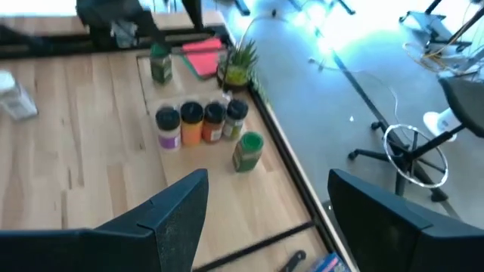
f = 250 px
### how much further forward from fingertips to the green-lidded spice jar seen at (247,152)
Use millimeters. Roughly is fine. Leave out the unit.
335

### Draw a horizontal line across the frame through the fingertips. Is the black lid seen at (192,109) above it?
yes

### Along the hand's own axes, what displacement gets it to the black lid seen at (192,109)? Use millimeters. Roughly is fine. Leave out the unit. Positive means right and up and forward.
[-117, -61, 368]

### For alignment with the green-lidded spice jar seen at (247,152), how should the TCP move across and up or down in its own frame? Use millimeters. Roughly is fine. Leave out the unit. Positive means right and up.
[-10, -137]

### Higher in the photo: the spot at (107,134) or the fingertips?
the spot at (107,134)

